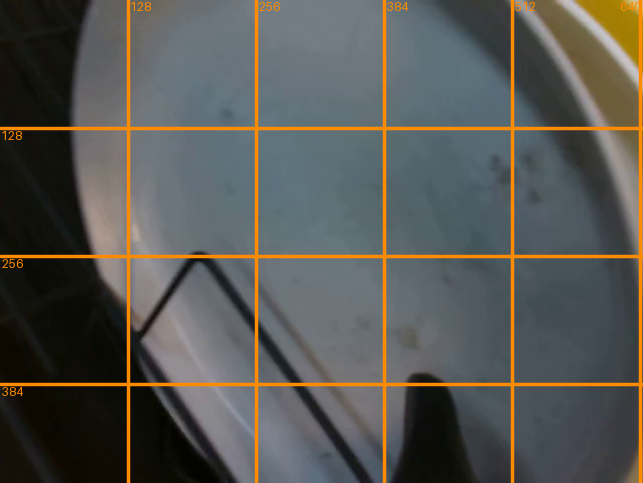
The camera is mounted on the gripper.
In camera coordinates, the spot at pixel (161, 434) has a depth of 24.4 cm.
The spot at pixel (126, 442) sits 23.8 cm from the camera.
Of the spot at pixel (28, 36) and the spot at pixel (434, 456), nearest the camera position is the spot at pixel (434, 456).
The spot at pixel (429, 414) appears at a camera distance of 9.6 cm.
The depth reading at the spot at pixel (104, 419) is 23.9 cm.
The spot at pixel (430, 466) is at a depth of 8.3 cm.
